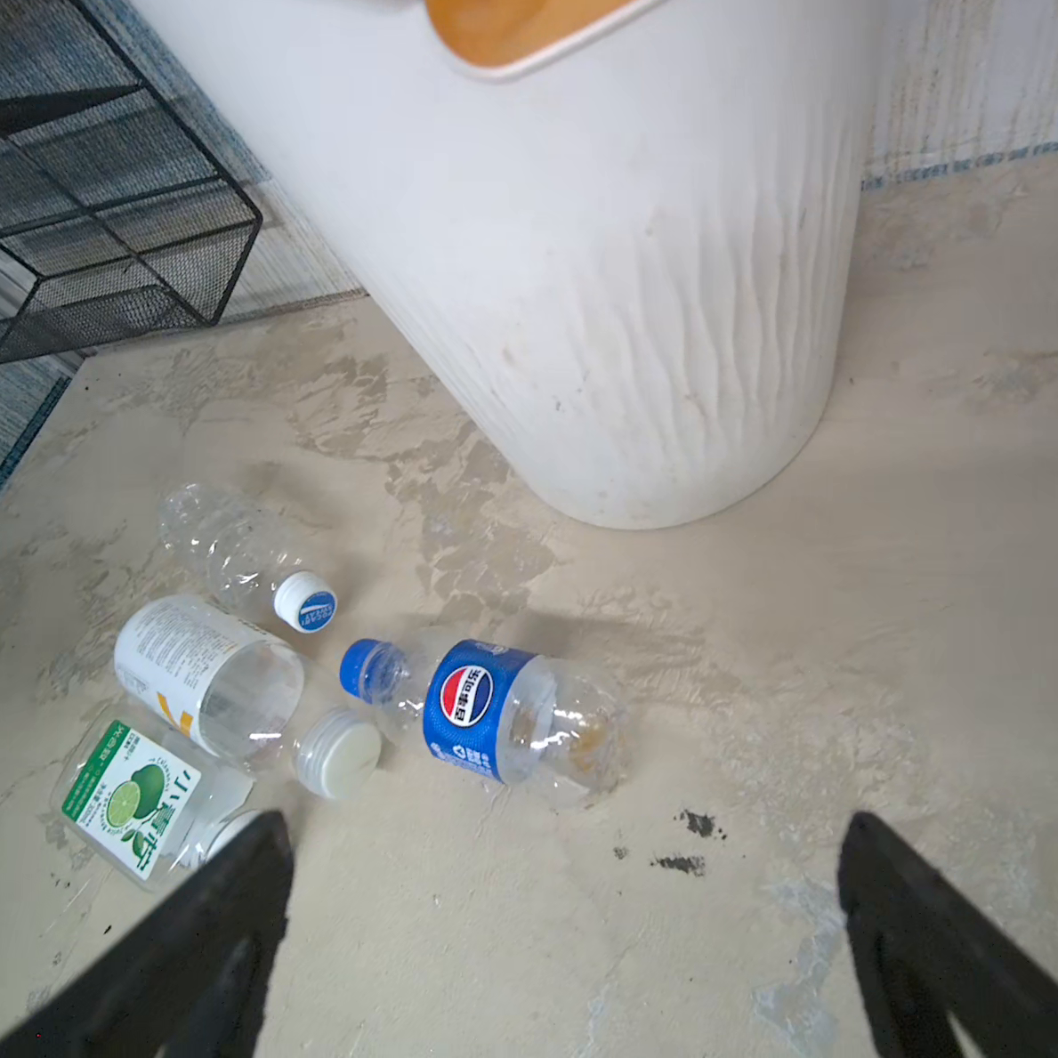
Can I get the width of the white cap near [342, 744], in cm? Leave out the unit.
3.6
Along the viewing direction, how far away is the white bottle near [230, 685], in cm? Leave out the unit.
33.1
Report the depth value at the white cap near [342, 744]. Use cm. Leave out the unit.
29.9
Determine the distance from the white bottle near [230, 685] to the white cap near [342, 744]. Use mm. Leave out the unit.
82
